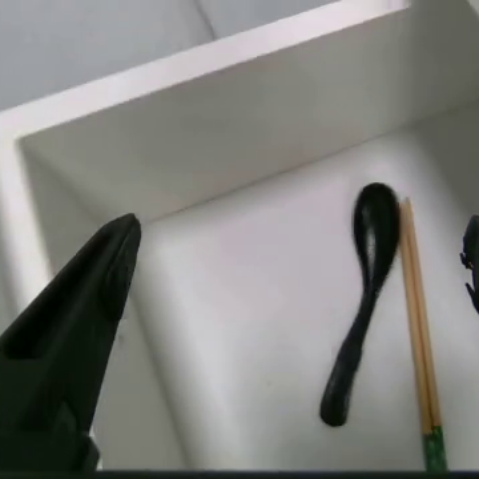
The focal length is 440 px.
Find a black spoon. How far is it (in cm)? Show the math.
Position in the image: (377, 205)
Endpoints: (341, 425), (383, 185)
Span in pixels = √((383 − 341)² + (425 − 185)²) = 244 px
True span ≈ 16.6 cm
Depth = focal length × true span ÷ span in pixels = 440 × 16.6 ÷ 244 = 29.9 cm
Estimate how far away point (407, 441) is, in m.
0.280
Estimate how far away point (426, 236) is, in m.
0.316
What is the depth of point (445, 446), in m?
0.277
